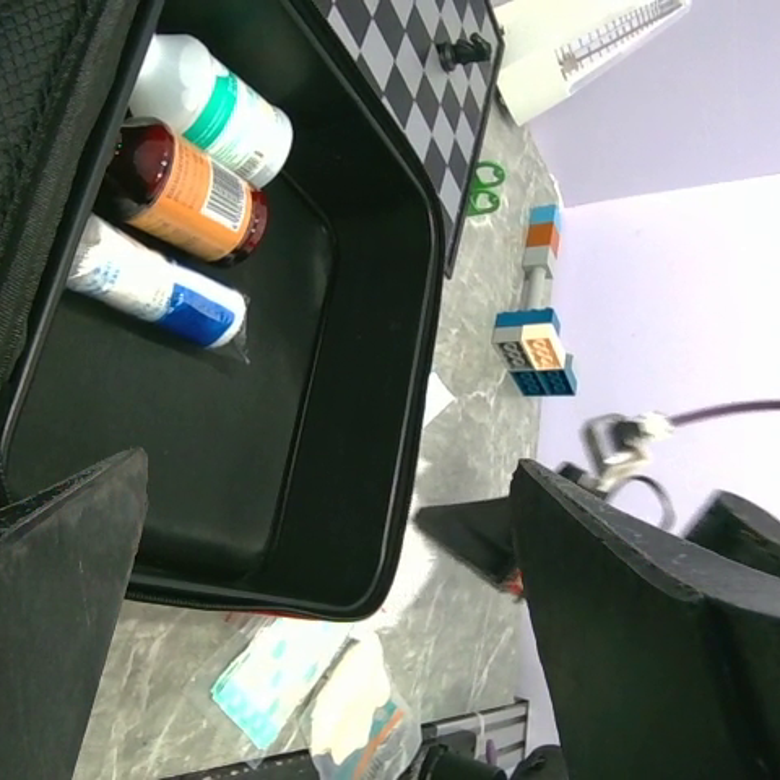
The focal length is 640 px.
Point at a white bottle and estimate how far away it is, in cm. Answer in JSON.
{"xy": [186, 88], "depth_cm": 26.7}
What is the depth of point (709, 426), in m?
0.772
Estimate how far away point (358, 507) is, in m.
0.349
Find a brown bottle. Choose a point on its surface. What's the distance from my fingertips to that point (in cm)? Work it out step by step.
Where the fingertips would meet: at (326, 469), depth ≈ 14.9 cm
Brown bottle: at (164, 187), depth ≈ 25.6 cm
Ahead = object depth − fingertip depth = 25.6 − 14.9 = 10.7 cm
Right of the fingertips ≈ -7.0 cm
Down from the fingertips ≈ -10.1 cm
Distance = √(ahead² + right² + down²) = √(10.7² + (-7.0)² + (-10.1)²) = 16.3 cm
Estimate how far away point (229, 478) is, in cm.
34.4
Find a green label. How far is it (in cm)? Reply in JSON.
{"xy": [212, 122], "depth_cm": 28.2}
